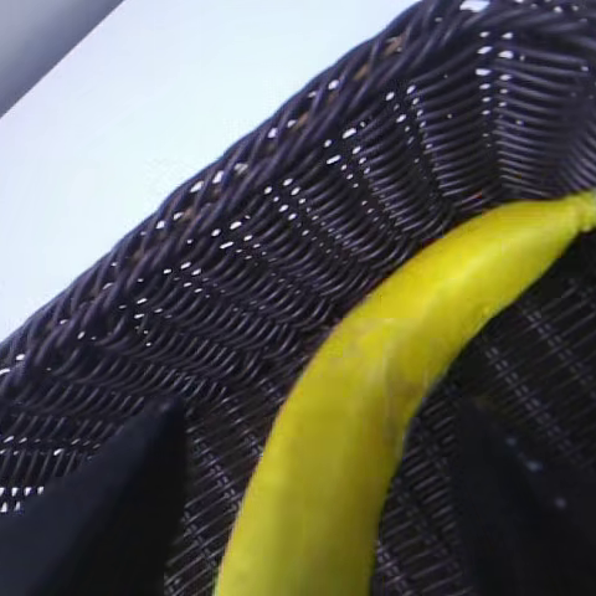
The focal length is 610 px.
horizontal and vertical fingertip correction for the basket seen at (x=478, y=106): 6.0 cm to the right, 5.4 cm up
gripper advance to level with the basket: 13.2 cm
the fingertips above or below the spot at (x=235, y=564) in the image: above
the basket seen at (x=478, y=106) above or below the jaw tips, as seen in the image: above
